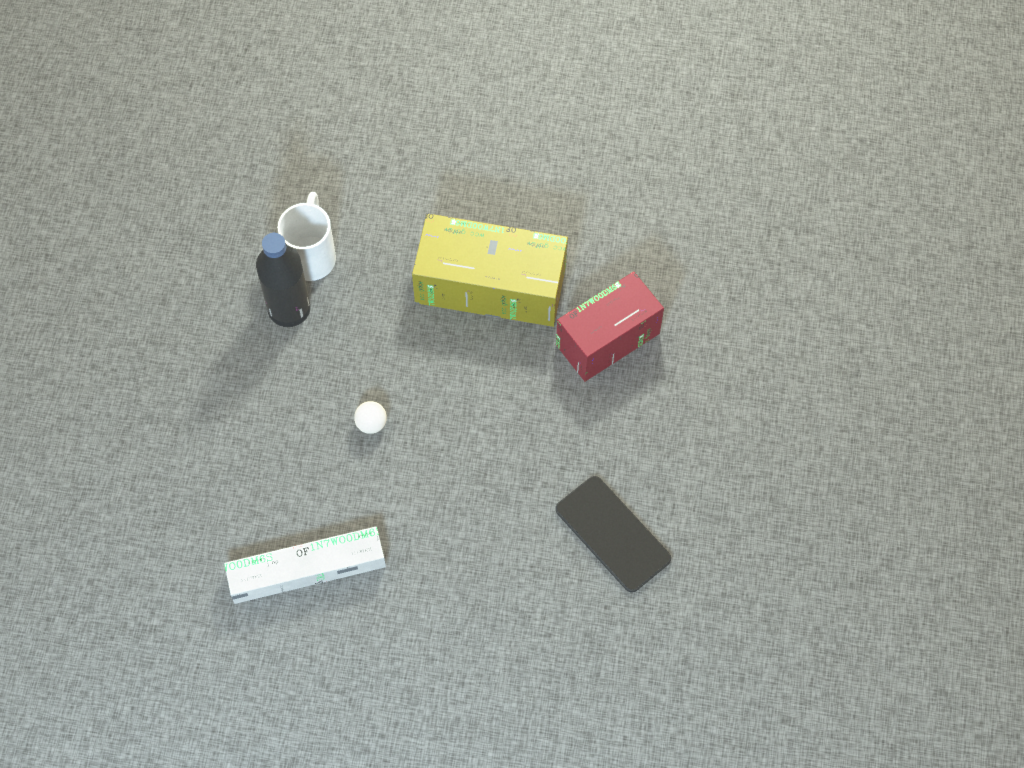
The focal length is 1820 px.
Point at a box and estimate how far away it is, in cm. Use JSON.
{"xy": [489, 269], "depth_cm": 243.0}
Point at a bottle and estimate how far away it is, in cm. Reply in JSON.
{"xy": [282, 282], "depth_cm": 237.3}
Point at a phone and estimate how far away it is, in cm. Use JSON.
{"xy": [613, 534], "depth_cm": 235.8}
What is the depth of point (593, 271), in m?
2.527
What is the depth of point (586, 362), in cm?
240.0
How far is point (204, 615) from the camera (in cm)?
231.9
